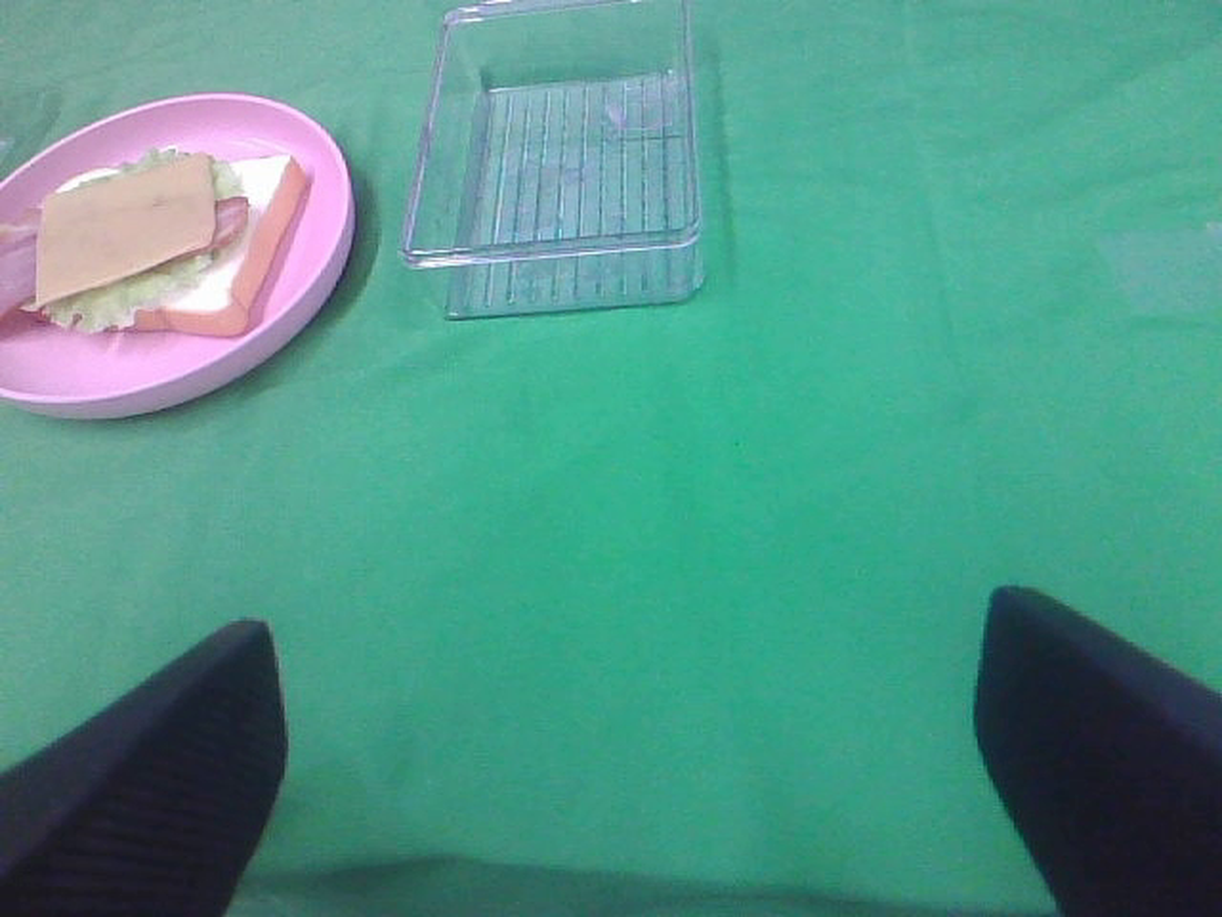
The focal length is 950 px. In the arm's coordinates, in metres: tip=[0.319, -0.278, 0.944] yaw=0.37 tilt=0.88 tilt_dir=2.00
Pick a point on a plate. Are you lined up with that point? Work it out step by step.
Plate: pixel (58, 371)
Spot straight below the gripper: (638, 850)
Gap right in the picture ~ -0.266 m
Gap up in the picture ~ 0.212 m
Picture right, in the arm's axes = (cos(yaw), sin(yaw)) = (cos(0.37), sin(0.37)) = (0.932, 0.362)
Picture up, in the arm's axes = (-sin(yaw), cos(yaw)) = (-0.362, 0.932)
Move = gap right * picture right + gap up * picture up = -0.266 * (0.932, 0.362) + 0.212 * (-0.362, 0.932) = (-0.325, 0.101) m
New position = tip + move = (0.319, -0.278) + (-0.325, 0.101) = (-0.006, -0.177) m
Length of the move = sqrt((-0.325)**2 + 0.101**2) = 0.340 m
Lined up (within 0.02 m)? 0.340 >= 0.02, so no
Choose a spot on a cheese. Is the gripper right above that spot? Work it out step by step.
Cheese: pixel (107, 230)
Spot straight below the gripper: (638, 850)
Gap right in the picture ~ -0.252 m
Gap up in the picture ~ 0.281 m
Picture right, in the arm's axes = (cos(yaw), sin(yaw)) = (cos(0.37), sin(0.37)) = (0.932, 0.362)
Picture up, in the arm's axes = (-sin(yaw), cos(yaw)) = (-0.362, 0.932)
Move = gap right * picture right + gap up * picture up = -0.252 * (0.932, 0.362) + 0.281 * (-0.362, 0.932) = (-0.337, 0.171) m
New position = tip + move = (0.319, -0.278) + (-0.337, 0.171) = (-0.018, -0.107) m
Length of the move = sqrt((-0.337)**2 + 0.171**2) = 0.378 m
Lined up (within 0.02 m)? 0.378 >= 0.02, so no
